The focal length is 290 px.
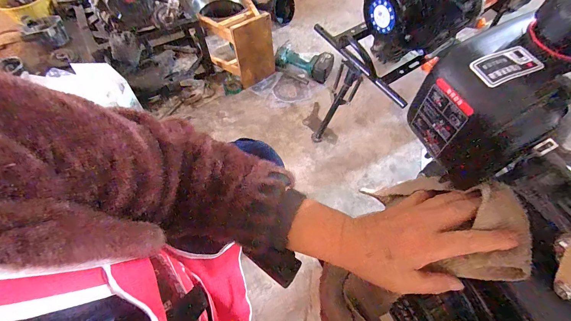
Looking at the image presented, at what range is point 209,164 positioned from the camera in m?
0.30

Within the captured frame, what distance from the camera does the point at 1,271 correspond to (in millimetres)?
140

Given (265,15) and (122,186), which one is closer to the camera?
(122,186)

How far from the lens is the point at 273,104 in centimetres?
116.9

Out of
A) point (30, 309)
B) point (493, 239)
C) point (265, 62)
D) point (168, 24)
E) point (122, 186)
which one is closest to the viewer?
point (30, 309)

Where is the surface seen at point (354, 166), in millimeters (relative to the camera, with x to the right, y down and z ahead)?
(246, 23, 1023)

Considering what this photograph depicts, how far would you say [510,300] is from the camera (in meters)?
0.30

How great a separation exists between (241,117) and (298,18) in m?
0.76

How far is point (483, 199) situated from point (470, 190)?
0.054 ft

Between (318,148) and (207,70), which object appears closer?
(318,148)

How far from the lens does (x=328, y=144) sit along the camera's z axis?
105.4cm

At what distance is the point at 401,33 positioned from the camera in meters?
0.76

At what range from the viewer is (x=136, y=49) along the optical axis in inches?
40.41

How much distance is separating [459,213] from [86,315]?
1.021 ft

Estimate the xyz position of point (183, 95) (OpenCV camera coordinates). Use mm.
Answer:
(-420, -269, 1181)

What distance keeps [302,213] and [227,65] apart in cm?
106.2

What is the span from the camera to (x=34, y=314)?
6.00 inches

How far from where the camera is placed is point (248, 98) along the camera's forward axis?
1.18 metres

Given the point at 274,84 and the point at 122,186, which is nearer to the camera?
the point at 122,186

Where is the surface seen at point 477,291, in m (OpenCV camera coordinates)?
(0.213, 0.145, 0.318)

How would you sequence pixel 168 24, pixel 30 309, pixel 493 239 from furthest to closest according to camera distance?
pixel 168 24 > pixel 493 239 > pixel 30 309

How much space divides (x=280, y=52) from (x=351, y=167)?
1.970 ft

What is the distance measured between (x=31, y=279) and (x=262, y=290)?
71.1 centimetres
